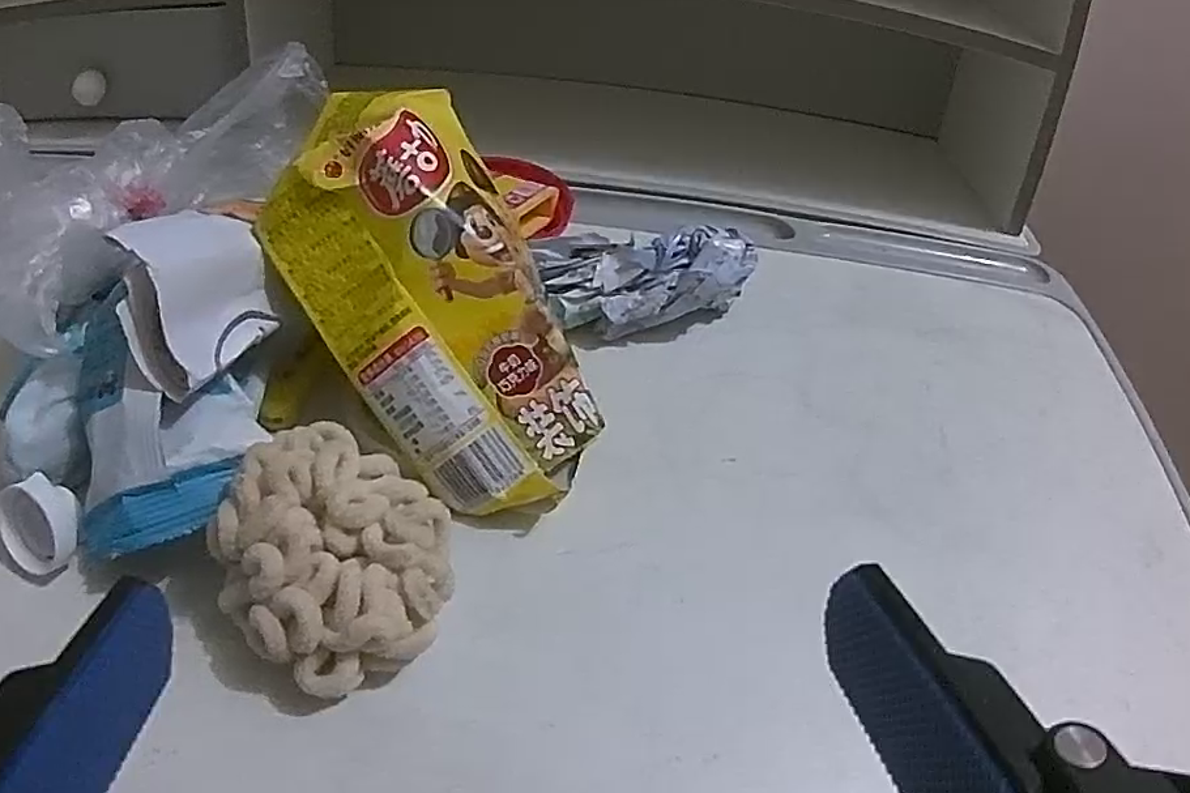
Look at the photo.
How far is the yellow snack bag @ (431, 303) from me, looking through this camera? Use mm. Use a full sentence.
From the lens, the yellow snack bag @ (431, 303) is about 255 mm away.
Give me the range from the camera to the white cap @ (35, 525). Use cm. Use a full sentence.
The depth of the white cap @ (35, 525) is 22.6 cm.
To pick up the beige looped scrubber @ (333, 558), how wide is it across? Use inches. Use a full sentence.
The breadth of the beige looped scrubber @ (333, 558) is about 2.7 in.
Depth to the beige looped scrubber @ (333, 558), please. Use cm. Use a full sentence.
The distance between the lens and the beige looped scrubber @ (333, 558) is 20.4 cm.
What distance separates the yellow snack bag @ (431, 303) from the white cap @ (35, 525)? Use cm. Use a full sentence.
Going straight from the yellow snack bag @ (431, 303) to the white cap @ (35, 525) covers 15.0 cm.
